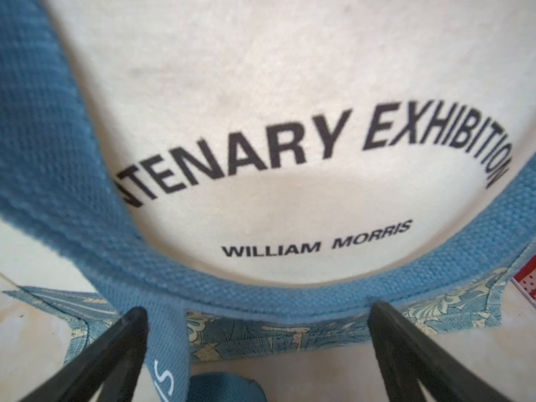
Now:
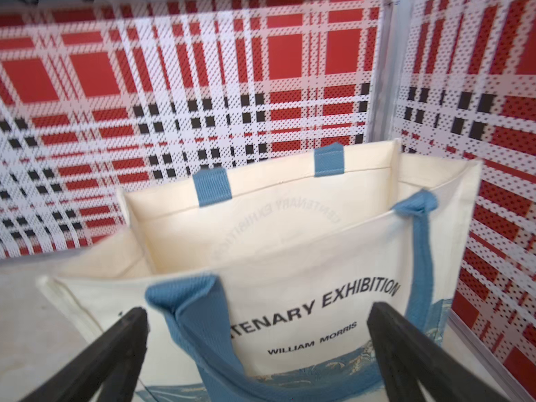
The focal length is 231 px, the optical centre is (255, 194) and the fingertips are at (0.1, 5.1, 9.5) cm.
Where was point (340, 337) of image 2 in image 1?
[374, 244]
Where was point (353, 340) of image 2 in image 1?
[393, 255]
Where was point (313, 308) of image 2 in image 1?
[340, 140]
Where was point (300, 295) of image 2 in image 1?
[314, 75]
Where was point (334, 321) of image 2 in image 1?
[373, 204]
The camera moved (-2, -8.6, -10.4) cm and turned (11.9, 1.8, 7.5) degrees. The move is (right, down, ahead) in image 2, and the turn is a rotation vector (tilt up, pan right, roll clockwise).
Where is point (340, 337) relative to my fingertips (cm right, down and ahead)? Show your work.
Match in image 1: (374, 244)
Lens distortion: small, but non-square pixels can throw off triangulation
Depth by eye ≈ 20.1 cm
Right of the camera ≈ 7.4 cm
Down from the camera ≈ 11.6 cm
From the fingertips = (right, down, depth) - fingertips = (7.4, 11.6, 20.1) - (0.1, 5.1, 9.5) = (7.3, 6.5, 10.6) cm
Would the fingertips close on that exact spot? no
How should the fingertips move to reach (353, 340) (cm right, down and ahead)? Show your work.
Match in image 1: (393, 255)
Lens distortion: small, but non-square pixels can throw off triangulation
Depth by eye ≈ 20.9 cm
Right of the camera ≈ 8.9 cm
Down from the camera ≈ 12.4 cm
From the fingertips = (right, down, depth) - fingertips = (8.9, 12.4, 20.9) - (0.1, 5.1, 9.5) = (8.8, 7.3, 11.4) cm
Would the fingertips close on that exact spot? no
